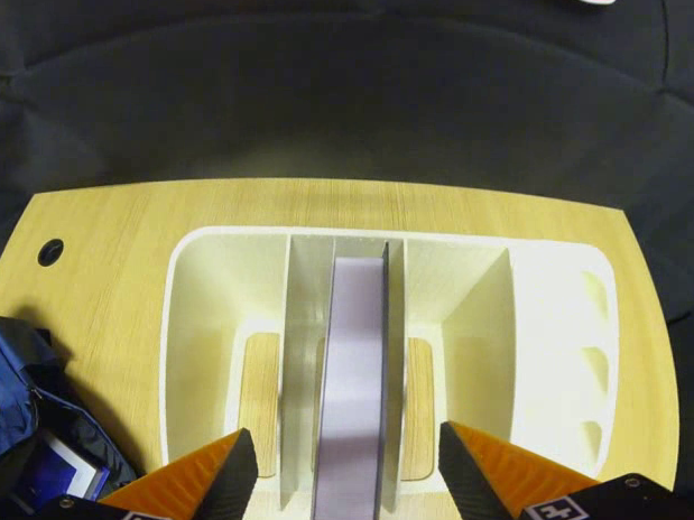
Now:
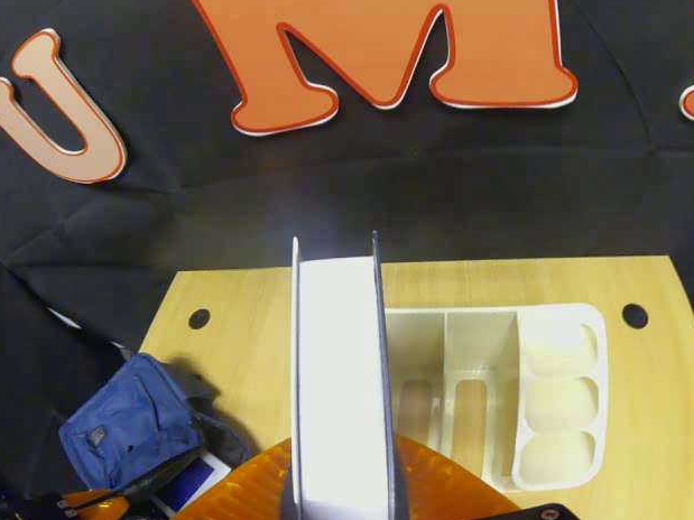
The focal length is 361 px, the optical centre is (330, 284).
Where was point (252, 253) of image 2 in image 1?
[121, 166]
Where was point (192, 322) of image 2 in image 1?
[42, 256]
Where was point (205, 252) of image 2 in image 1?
[63, 166]
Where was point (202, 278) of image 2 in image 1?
[60, 200]
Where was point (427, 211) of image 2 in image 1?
[368, 105]
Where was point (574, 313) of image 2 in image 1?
[577, 255]
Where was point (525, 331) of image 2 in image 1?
[517, 273]
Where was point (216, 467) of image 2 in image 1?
[76, 465]
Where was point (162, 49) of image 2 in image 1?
out of view
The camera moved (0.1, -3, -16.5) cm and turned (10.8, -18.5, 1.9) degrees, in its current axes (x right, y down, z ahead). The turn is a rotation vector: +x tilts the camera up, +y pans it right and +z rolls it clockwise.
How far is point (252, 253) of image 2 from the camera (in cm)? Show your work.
Match in image 1: (121, 166)
Lens distortion: too large to triangulate
Depth ≈ 69.8 cm
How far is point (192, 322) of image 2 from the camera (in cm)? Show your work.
Match in image 1: (42, 256)
Lens distortion: too large to triangulate
Depth ≈ 73.1 cm
